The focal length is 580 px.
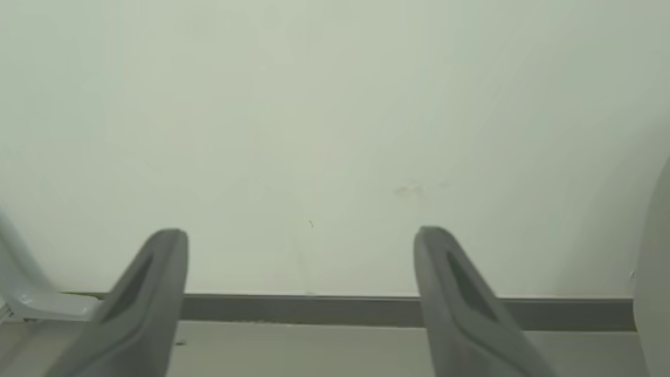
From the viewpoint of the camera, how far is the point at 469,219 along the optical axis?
63.1cm

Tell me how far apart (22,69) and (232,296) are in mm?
390

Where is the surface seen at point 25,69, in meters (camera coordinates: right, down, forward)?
(-0.371, -0.143, 0.685)

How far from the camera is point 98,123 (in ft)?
2.289

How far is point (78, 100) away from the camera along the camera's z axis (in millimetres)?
687

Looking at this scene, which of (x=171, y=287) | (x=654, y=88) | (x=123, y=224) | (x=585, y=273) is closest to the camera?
(x=171, y=287)

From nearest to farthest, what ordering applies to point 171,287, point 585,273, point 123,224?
point 171,287 → point 585,273 → point 123,224

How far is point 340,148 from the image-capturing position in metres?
0.627

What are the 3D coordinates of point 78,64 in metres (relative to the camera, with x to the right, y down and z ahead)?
(-0.295, -0.143, 0.663)

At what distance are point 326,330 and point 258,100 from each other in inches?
12.77

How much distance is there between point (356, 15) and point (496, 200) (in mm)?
240

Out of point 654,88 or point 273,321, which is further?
point 273,321

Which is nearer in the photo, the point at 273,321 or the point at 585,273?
the point at 585,273

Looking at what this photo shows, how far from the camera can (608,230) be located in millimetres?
593

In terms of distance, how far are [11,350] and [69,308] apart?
0.436 feet

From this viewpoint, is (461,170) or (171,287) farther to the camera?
(461,170)

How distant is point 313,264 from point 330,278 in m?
0.029

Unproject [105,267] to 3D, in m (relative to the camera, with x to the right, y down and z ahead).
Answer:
(-0.337, 0.116, 0.828)

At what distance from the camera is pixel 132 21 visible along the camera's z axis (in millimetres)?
618

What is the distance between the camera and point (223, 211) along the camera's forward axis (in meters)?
0.716

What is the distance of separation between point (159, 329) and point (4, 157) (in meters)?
0.802

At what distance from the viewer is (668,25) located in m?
0.485

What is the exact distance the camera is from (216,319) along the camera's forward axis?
0.821 m
